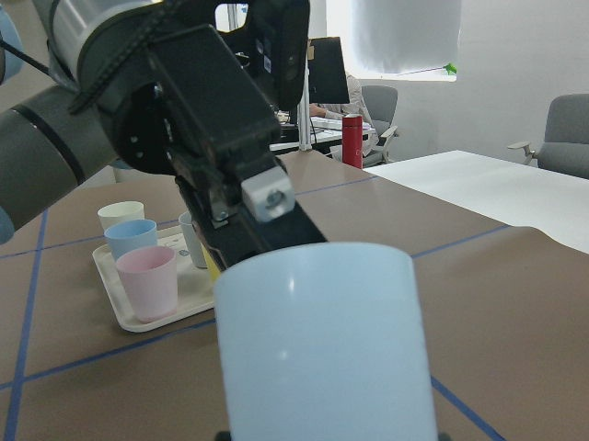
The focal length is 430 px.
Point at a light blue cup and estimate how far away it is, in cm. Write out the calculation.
Pixel: (127, 236)
Opposite edges: (109, 244), (155, 227)
Size in pixels = sqrt((155 - 109)^2 + (244 - 227)^2) = 49 px
Actual size ≈ 7.4 cm
Depth = focal length * actual size / size in pixels = 430 * 7.4 / 49 = 64.9 cm
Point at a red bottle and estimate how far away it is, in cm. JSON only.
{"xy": [351, 121], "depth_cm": 131.7}
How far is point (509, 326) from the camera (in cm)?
51.7
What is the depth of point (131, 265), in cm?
57.2
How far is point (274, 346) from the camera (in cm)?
14.1
